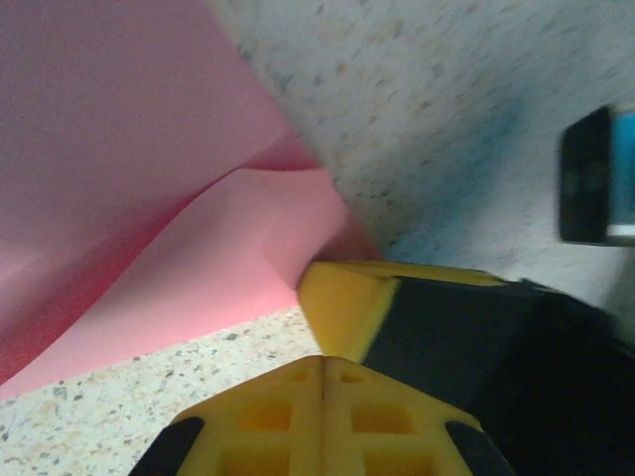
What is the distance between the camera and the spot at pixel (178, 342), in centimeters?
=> 12.2 centimeters.
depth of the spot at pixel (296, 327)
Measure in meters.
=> 0.151 meters.
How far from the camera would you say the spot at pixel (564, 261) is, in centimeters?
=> 28.2 centimeters.
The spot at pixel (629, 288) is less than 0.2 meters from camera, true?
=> No.
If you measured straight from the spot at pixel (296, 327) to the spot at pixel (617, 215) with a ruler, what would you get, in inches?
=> 4.4 inches.
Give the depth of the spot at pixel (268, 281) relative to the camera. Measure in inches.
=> 5.1 inches.
